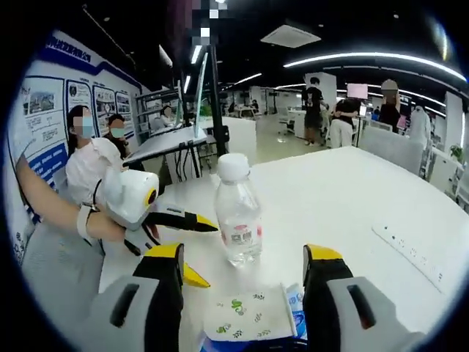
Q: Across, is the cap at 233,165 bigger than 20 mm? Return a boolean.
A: True
